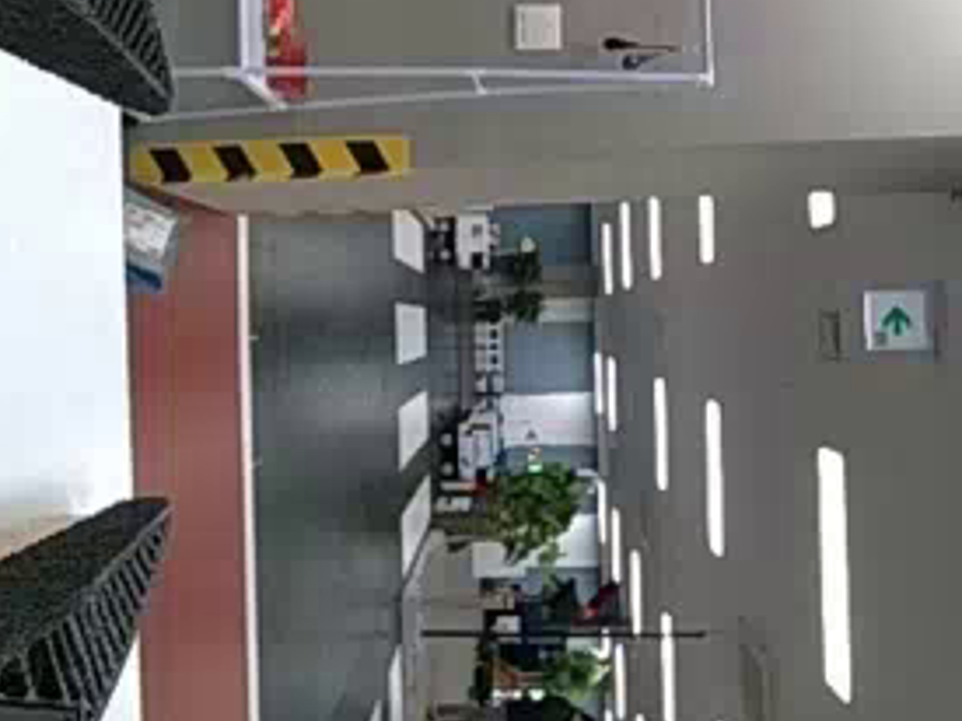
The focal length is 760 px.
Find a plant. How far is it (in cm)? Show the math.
Pixel: (536, 495)
Endpoints: (508, 561), (549, 468)
Apparent span = sqrt((549 - 508)^2 + (561 - 468)^2) = 102 px
Real span: about 110.3 cm
Depth = focal length * real span / apparent span = 760 * 110.3 / 102 = 821.8 cm
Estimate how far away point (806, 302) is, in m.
4.235
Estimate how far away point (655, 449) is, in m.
8.219
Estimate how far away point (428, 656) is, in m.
7.008
